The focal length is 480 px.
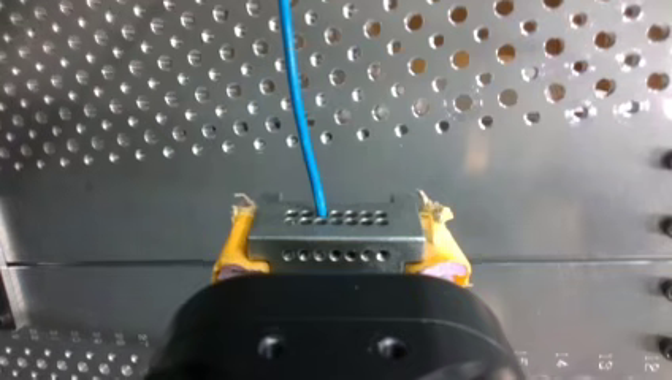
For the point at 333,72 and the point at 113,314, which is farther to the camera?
the point at 113,314

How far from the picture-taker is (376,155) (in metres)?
0.268

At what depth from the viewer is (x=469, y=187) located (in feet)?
0.840

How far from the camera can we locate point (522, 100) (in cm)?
23.8

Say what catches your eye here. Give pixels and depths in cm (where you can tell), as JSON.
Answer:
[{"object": "blue cable", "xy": [303, 135]}, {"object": "grey connector", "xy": [332, 227], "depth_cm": 11.6}]

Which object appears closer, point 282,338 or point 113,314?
point 282,338

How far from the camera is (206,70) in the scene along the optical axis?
28.3cm

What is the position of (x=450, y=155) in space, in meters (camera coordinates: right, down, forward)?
(0.060, -0.025, 0.255)

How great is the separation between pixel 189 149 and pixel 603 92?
0.233 metres

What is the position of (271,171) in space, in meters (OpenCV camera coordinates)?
(-0.040, -0.019, 0.289)

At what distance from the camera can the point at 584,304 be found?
252 millimetres

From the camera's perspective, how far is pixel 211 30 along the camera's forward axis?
0.276 m

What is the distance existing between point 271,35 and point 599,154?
0.597 feet

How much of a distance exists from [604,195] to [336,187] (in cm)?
13.9

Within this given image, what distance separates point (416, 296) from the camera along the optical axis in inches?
3.28

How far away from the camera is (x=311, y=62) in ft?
0.873

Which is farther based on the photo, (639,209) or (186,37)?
(186,37)

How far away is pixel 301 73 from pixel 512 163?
4.91 inches
